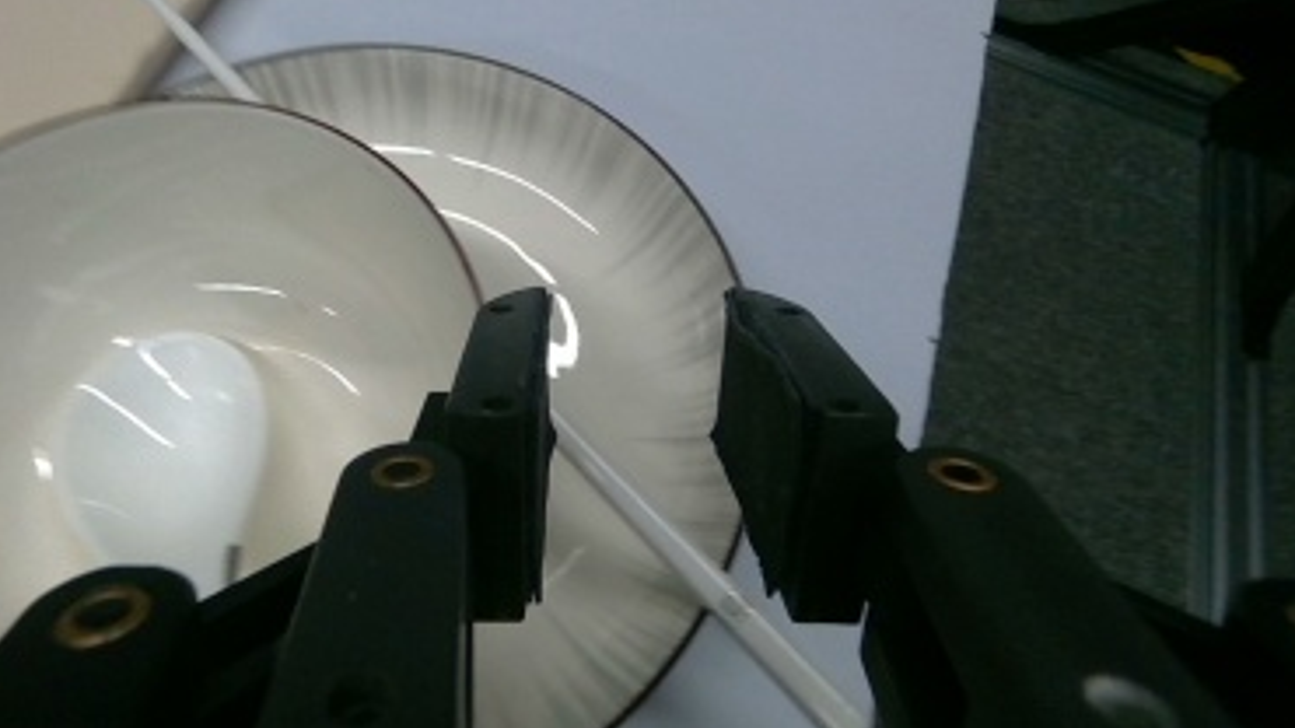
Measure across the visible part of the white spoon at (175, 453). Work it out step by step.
Physical span ≈ 4.3 cm
Edge pixels: (68, 418), (258, 481)
Span in the image = √((258 − 68)² + (481 − 418)²) = 200 px
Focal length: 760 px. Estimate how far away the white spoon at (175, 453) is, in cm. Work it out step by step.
Distance from the camera = focal length × physical span / span in the image = 760 × 4.3 / 200 = 16.3 cm
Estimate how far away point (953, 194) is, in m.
0.235
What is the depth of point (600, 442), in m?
0.186
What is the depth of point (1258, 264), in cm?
96.1
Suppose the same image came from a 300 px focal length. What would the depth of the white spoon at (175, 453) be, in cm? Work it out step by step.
Distance from the camera = focal length × physical span / span in the image = 300 × 4.3 / 200 = 6.5 cm
